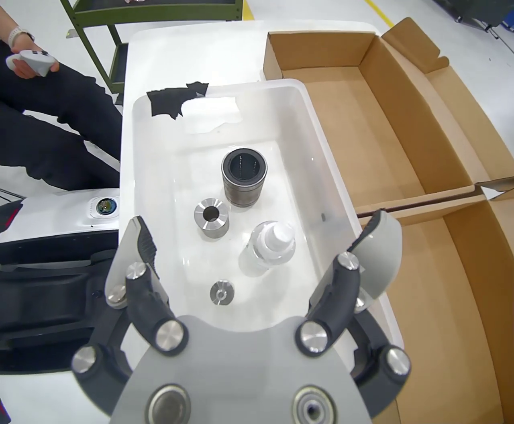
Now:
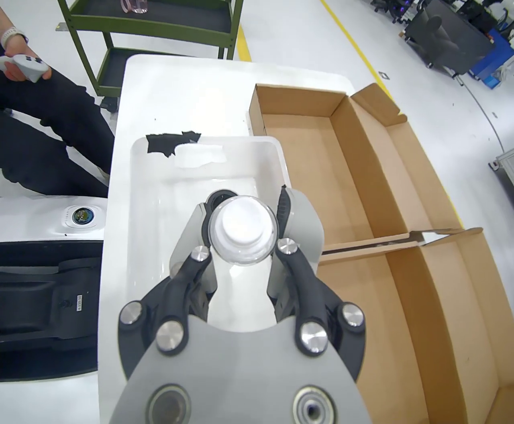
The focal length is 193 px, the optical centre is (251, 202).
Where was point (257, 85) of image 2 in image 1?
[270, 33]
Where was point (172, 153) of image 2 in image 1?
[179, 113]
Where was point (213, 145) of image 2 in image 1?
[224, 98]
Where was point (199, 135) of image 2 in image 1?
[206, 85]
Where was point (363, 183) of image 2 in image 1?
[407, 135]
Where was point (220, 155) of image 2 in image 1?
[234, 112]
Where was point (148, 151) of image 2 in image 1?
[153, 113]
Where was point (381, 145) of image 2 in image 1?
[425, 89]
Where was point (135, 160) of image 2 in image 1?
[139, 126]
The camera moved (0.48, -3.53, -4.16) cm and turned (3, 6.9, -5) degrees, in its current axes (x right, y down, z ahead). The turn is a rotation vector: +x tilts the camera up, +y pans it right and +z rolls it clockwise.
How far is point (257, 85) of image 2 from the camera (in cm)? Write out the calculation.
Match in image 1: (270, 33)
Lens distortion: too large to triangulate
Depth by eye ≈ 35.9 cm
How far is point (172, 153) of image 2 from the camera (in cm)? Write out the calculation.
Match in image 1: (179, 113)
Lens distortion: small
Without the rotation = (179, 113) rotated by (-3, -6.9, 5) degrees = (161, 114)
Disparity in y = 114 − 153 = -39 px
Pixels from centre = 114 − 202 = -88 px
Depth = (focal length × move down − pixels from centre × move ahead) / disparity = (193 × (-3.53) − (-88) × (-4.16)) / (-39) = (-681.29 − 366.08) / (-39) = -1047.37 / (-39) = 26.9 cm
